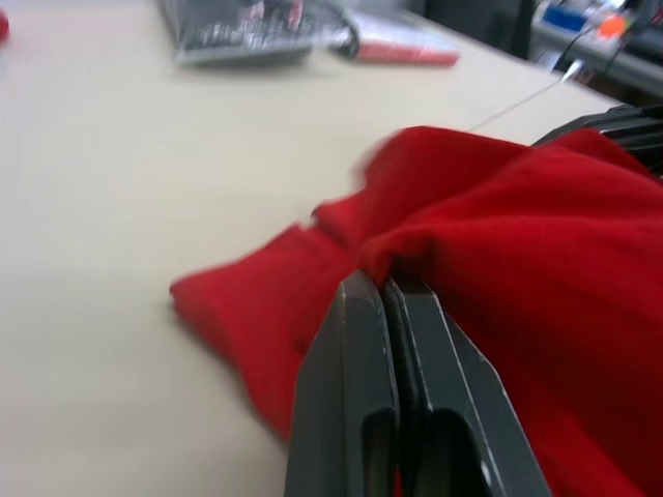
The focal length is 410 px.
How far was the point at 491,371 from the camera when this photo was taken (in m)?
0.06

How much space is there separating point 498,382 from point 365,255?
0.04 meters

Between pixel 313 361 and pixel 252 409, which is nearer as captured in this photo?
pixel 313 361

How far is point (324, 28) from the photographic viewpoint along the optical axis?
0.36 m

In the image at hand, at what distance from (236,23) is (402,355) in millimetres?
388

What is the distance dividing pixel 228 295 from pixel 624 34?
1.17 meters

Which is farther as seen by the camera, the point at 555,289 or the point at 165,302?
the point at 165,302

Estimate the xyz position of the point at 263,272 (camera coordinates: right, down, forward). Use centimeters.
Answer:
(-2.8, 1.0, 16.7)

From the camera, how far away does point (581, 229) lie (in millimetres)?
80

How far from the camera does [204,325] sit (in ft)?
0.49

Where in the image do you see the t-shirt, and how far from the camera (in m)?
(497, 237), 0.079 m

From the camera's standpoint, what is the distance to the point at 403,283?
77mm

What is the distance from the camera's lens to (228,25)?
36.6 centimetres

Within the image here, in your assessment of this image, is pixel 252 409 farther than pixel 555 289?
Yes

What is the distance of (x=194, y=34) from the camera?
34.6cm

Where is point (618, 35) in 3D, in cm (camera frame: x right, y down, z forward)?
(67.0, -49.5, 93.7)

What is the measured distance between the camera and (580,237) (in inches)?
3.08

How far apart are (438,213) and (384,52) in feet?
1.27
